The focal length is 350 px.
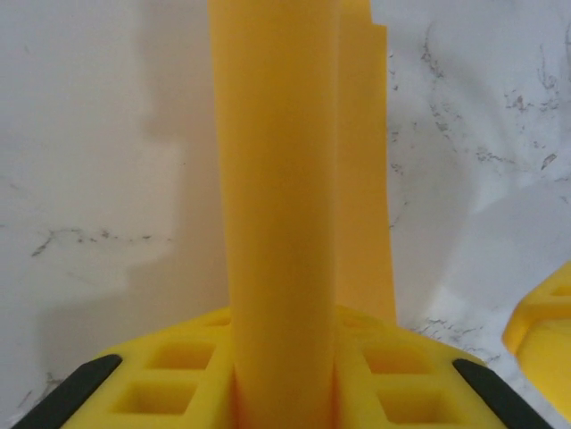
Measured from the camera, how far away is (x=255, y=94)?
4.8 centimetres

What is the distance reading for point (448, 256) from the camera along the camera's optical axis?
148 millimetres

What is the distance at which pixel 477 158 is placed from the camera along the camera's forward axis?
0.147 metres

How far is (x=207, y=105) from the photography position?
8.7 cm

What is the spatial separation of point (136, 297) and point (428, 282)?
113 millimetres

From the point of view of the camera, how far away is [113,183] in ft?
0.261

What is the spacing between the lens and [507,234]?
0.169 m

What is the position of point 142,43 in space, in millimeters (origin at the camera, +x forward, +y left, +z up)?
(78, 32, 38)

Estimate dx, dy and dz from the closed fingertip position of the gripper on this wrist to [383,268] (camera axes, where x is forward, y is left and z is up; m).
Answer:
(0.031, -0.035, 0.010)

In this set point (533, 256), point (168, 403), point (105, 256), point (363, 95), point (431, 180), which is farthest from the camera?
point (533, 256)

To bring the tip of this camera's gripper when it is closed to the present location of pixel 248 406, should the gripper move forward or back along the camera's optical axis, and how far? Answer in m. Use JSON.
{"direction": "back", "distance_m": 0.034}

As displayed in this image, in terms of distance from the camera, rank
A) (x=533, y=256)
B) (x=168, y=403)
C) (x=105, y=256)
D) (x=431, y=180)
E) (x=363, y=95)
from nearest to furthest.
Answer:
(x=168, y=403)
(x=105, y=256)
(x=363, y=95)
(x=431, y=180)
(x=533, y=256)

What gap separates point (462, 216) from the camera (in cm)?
14.8

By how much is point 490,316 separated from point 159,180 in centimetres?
17.2

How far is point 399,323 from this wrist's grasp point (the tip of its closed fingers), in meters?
0.064

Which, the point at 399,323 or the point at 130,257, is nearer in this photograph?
the point at 130,257

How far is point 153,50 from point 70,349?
72 mm

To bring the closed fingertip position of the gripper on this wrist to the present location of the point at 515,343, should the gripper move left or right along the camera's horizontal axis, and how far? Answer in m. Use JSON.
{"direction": "right", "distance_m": 0.061}

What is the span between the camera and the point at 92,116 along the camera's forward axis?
75 mm

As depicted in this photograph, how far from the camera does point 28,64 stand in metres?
0.068

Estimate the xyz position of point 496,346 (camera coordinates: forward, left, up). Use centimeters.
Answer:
(18.3, -11.2, -7.0)

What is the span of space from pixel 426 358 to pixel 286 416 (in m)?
0.027

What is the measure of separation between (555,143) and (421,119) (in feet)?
0.340

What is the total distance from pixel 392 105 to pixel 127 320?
4.07 inches

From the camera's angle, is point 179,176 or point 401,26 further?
point 401,26

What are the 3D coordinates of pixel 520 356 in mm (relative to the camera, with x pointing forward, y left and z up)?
(86, -59, -36)
